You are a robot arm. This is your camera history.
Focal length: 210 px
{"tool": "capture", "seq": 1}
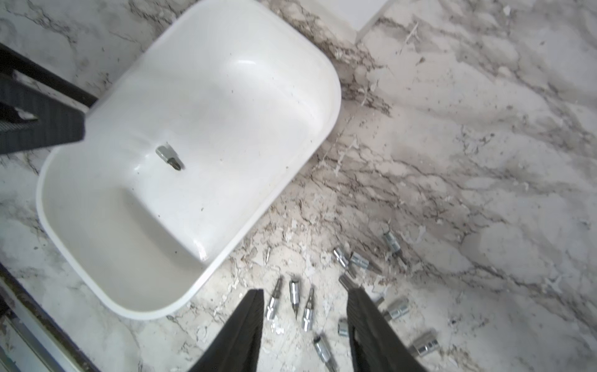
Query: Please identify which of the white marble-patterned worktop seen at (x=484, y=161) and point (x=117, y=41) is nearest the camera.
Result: The white marble-patterned worktop seen at (x=484, y=161).
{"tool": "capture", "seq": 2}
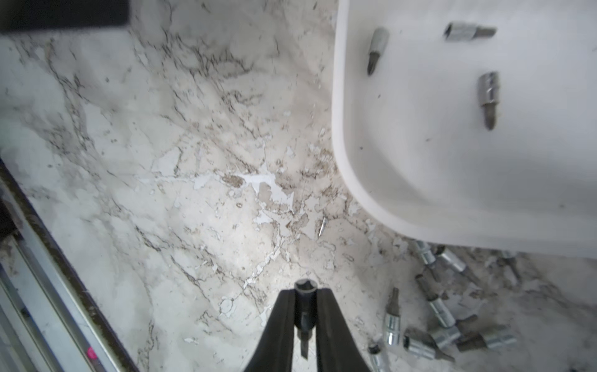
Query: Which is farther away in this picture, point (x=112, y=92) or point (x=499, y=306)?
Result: Point (x=112, y=92).
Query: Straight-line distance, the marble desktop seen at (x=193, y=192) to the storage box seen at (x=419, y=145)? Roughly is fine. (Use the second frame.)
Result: Roughly 0.18 metres.
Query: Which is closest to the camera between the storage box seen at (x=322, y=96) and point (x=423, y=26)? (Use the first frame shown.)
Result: The storage box seen at (x=322, y=96).
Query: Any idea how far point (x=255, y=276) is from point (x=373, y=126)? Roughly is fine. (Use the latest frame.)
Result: Roughly 0.14 metres.
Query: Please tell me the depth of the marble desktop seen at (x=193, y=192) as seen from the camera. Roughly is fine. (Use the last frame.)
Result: Roughly 0.17 metres.
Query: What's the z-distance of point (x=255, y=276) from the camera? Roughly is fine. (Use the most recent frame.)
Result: Roughly 0.16 metres.
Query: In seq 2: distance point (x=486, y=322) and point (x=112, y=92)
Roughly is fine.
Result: Roughly 0.35 metres.
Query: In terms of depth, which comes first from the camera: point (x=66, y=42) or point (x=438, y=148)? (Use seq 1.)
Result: Point (x=438, y=148).
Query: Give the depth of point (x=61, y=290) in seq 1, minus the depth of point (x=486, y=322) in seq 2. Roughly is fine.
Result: 0.07 metres.
